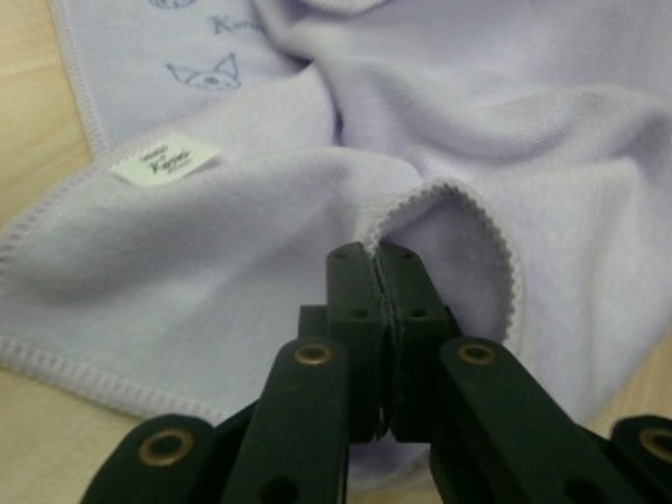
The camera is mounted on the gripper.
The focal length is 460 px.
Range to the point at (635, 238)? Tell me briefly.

Approximately 13.3 cm.

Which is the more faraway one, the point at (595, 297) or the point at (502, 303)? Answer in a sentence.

The point at (595, 297) is further.

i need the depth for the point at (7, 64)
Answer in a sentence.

That's 16.1 cm.

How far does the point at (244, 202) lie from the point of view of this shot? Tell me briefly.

11.4 cm or so.

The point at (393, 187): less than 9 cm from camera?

No.

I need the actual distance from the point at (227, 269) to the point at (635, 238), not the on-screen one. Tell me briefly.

~11.5 cm

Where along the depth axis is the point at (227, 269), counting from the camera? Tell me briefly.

Roughly 11.3 cm from the viewpoint.

